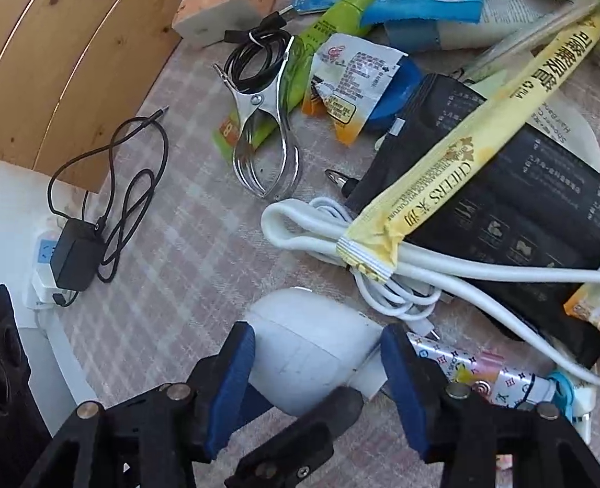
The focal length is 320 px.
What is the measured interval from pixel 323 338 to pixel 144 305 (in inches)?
7.56

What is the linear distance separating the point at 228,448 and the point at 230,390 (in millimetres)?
150

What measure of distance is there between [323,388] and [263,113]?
15.3 cm

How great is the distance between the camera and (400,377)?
0.292 ft

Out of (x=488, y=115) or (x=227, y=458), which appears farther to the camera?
(x=227, y=458)

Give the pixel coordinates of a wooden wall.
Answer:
(55,28)

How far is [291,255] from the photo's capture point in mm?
186

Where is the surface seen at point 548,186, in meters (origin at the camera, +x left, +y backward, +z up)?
(-0.102, -0.102, 0.024)

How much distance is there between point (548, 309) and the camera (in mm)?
103

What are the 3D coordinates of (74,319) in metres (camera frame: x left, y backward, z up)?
(0.282, -0.320, -0.092)

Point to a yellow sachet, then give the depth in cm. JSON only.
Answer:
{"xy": [463, 148], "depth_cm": 10.3}

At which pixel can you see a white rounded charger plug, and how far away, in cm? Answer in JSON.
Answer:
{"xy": [306, 347], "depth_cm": 11.6}

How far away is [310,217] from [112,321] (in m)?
0.245

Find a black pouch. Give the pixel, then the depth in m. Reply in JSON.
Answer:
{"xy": [515, 190], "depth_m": 0.109}

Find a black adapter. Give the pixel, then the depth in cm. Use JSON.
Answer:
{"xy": [76, 258], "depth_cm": 26.4}

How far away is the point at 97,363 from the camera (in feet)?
0.931

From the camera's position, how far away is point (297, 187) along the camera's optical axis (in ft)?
0.622

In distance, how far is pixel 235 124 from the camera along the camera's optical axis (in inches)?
8.46

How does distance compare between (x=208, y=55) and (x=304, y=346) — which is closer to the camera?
(x=304, y=346)

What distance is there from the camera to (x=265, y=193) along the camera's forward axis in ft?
0.586

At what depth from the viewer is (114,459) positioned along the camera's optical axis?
6.0cm

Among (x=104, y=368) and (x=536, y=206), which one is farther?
(x=104, y=368)

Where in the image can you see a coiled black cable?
[259,54]
